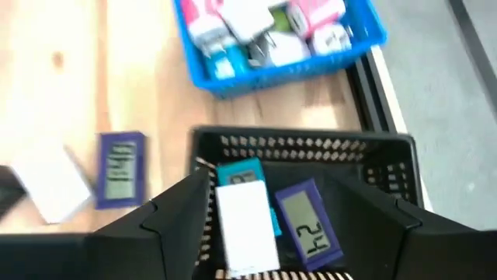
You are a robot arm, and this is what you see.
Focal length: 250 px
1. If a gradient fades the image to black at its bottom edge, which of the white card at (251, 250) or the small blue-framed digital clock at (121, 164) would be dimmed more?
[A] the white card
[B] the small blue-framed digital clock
A
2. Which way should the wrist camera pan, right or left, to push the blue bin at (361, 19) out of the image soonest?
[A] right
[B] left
B
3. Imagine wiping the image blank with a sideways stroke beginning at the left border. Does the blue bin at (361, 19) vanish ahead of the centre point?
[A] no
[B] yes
A
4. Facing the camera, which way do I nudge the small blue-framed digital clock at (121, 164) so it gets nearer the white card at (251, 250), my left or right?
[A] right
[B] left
B
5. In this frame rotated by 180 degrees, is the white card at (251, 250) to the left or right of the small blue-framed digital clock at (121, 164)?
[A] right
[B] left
B
